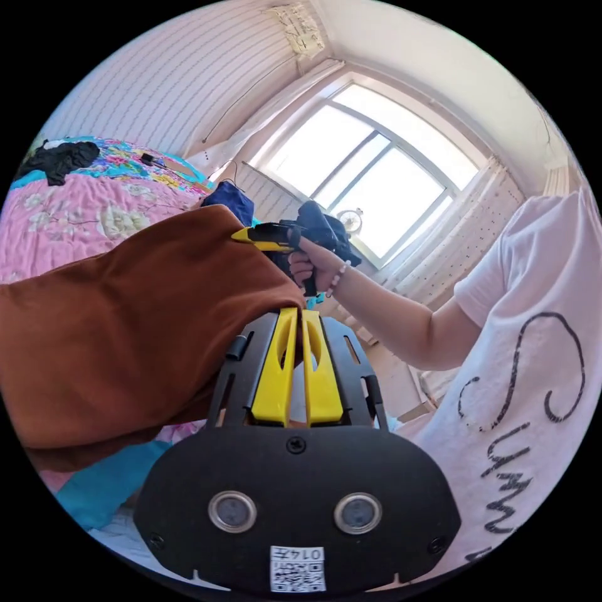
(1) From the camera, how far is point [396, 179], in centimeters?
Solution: ~150.0 centimeters
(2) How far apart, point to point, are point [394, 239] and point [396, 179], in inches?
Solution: ~28.2 inches
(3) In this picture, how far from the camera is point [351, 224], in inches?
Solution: ~64.1 inches
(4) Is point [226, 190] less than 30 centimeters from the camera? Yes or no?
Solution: no
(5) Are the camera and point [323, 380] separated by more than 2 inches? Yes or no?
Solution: yes
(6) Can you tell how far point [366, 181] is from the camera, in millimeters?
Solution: ~1596 millimeters
